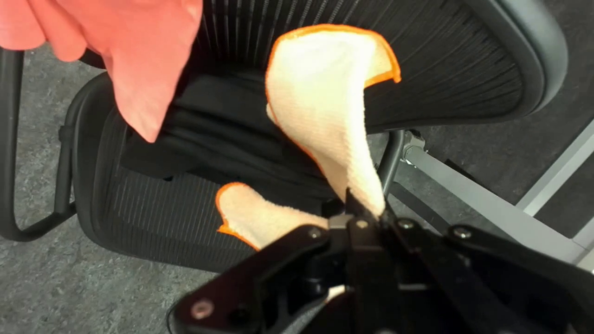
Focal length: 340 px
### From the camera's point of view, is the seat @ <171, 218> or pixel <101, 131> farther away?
The seat @ <171, 218>.

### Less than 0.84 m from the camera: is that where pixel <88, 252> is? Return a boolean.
False

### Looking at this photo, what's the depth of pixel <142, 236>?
About 78.8 cm.

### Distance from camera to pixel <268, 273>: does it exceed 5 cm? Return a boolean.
True

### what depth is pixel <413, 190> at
About 126.4 cm.

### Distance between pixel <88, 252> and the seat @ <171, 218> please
About 72.8 cm.

